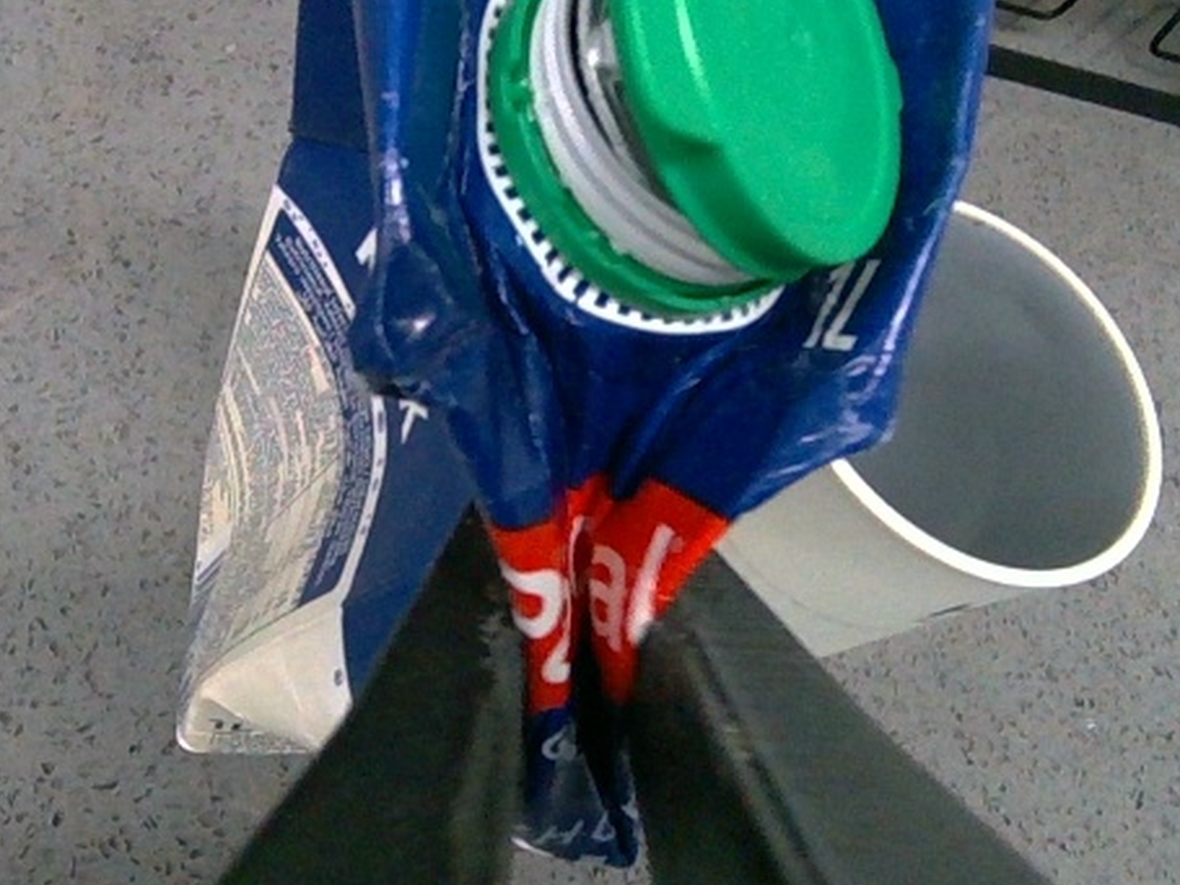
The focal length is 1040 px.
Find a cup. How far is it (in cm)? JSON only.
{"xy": [1015, 481], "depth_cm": 22.2}
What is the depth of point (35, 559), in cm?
22.4
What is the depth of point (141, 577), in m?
0.228
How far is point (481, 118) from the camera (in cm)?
7.4
